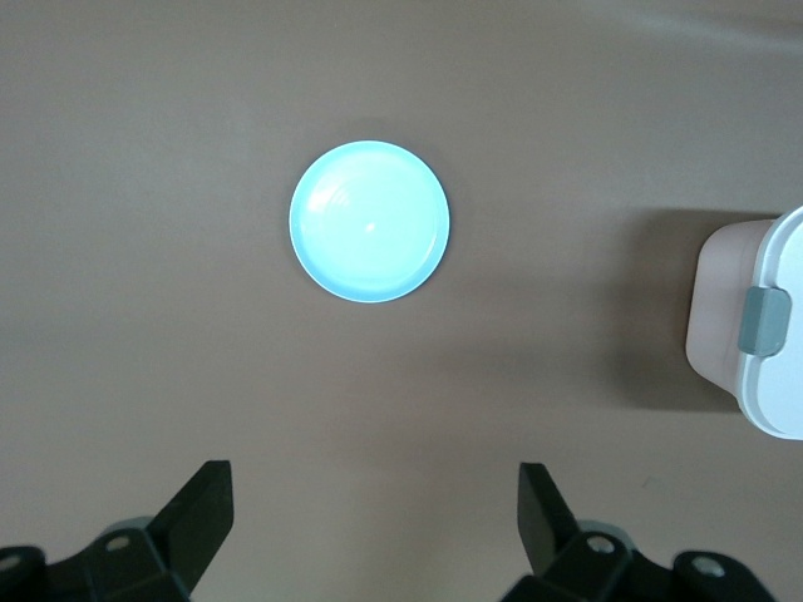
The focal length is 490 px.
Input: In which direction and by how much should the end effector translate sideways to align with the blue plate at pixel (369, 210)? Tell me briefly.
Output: Looks like 3.3cm left.
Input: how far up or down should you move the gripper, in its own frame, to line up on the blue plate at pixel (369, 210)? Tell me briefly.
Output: It's 13.9cm up in the gripper's frame.
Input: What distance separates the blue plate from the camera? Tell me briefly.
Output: Around 57.6cm.
